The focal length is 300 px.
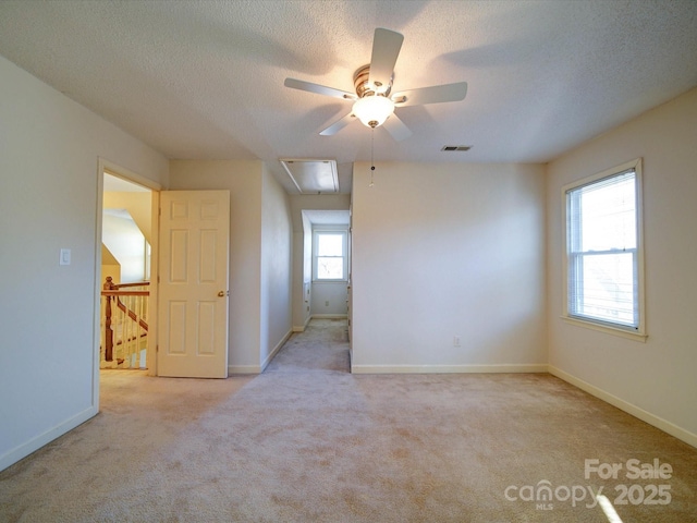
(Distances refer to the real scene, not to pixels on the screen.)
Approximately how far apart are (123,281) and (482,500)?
6.84 m

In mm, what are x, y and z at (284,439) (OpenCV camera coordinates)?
(-451, 1260, 2127)

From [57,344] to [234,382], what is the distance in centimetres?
151

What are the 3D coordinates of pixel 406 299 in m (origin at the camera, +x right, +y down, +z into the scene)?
(0.69, 0.45, 3.57)

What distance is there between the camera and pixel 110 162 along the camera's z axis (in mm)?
2602

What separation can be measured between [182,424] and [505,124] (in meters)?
3.60

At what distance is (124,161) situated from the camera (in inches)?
109

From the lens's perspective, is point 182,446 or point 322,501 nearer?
point 322,501

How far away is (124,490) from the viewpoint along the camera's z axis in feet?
5.35

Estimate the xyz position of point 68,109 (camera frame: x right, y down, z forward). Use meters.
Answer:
(-2.08, -1.13, 2.23)

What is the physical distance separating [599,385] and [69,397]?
4.51 metres

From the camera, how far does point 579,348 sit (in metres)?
3.11

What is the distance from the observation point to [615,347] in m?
2.71

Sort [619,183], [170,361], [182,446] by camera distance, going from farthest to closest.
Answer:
[170,361]
[619,183]
[182,446]

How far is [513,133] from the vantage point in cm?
276

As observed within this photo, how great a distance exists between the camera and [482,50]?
1708 millimetres

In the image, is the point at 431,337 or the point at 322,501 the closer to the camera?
the point at 322,501

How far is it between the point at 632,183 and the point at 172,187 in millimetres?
4599

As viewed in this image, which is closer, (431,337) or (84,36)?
(84,36)

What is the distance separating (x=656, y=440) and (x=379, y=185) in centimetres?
318

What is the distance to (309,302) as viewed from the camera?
6.99 meters

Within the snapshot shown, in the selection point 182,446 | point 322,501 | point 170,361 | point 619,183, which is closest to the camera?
point 322,501

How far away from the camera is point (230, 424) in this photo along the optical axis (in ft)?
7.64
